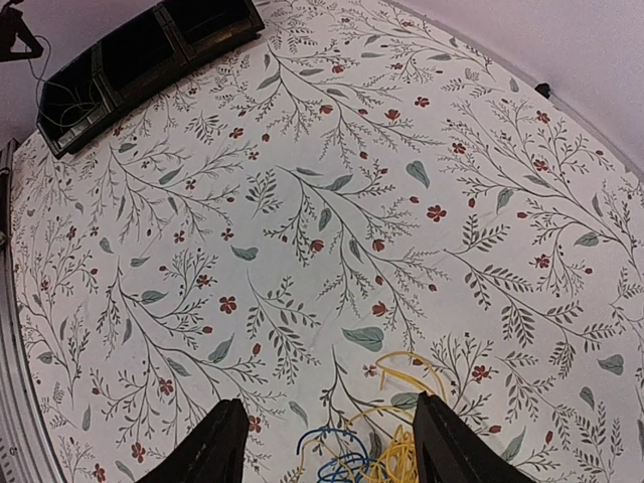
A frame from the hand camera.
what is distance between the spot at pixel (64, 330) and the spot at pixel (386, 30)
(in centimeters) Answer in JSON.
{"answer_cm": 56.5}
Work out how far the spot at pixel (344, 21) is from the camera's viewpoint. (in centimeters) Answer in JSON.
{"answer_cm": 44.4}
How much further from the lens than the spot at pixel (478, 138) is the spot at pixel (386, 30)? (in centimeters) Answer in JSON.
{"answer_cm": 9.9}
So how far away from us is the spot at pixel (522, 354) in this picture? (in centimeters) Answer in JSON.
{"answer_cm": 23.3}
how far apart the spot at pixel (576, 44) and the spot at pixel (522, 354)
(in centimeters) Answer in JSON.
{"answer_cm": 34.7}
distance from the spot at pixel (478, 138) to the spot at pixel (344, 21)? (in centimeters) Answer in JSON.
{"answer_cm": 28.4}
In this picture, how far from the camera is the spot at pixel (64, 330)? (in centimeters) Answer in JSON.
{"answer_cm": 30.2}
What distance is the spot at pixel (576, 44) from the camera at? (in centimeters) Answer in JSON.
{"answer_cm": 27.7}
